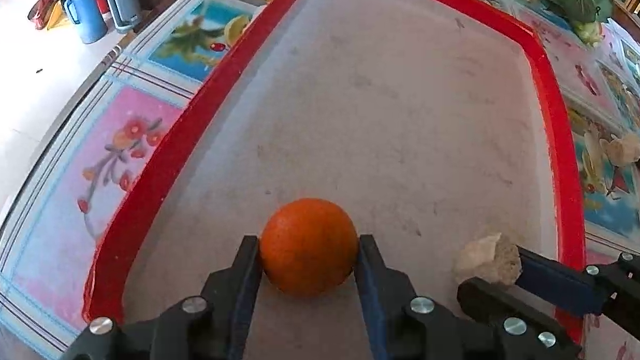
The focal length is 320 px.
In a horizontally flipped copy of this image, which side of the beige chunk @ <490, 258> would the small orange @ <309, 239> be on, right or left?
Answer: Right
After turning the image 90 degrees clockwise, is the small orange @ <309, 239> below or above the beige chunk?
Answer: Above
